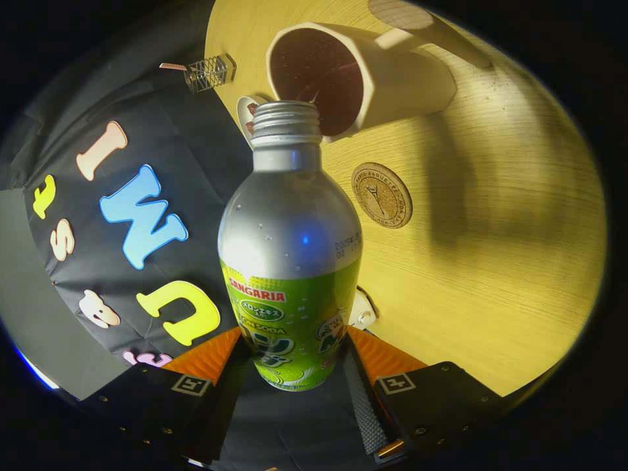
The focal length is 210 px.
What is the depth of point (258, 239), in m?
0.072
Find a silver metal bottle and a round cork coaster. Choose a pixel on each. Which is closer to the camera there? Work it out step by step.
Silver metal bottle: at (289, 229), depth ≈ 7.1 cm
Round cork coaster: at (381, 193), depth ≈ 23.5 cm
Comparison: 7.1 < 23.5
Closer: silver metal bottle
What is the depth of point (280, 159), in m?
0.075
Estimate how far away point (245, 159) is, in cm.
66.3
